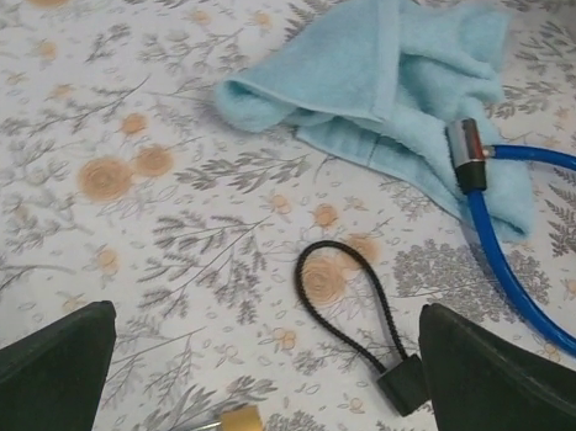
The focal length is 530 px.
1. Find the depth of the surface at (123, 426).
33.3 cm
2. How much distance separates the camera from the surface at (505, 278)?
41.1 cm
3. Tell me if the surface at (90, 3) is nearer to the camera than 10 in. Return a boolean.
false
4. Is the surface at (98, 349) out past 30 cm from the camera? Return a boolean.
false
